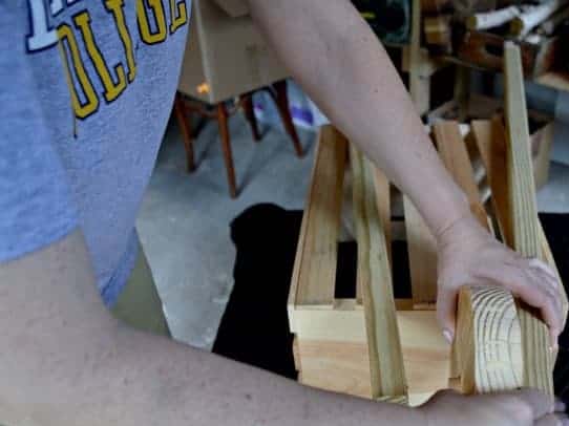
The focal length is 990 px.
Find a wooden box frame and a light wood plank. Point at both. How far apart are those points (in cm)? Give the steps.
Wooden box frame: pixel (411, 325), depth ≈ 105.1 cm
Light wood plank: pixel (526, 218), depth ≈ 106.5 cm
Offset in the image plane ≈ 17.0 cm
Depth offset = 106.5 − 105.1 = 1.4 cm
Distance = √(offset in the image plane² + depth offset²) = √(17.0² + 1.4²) = 17.1 cm
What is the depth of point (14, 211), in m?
0.73
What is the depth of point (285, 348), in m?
1.32
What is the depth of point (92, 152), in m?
0.83
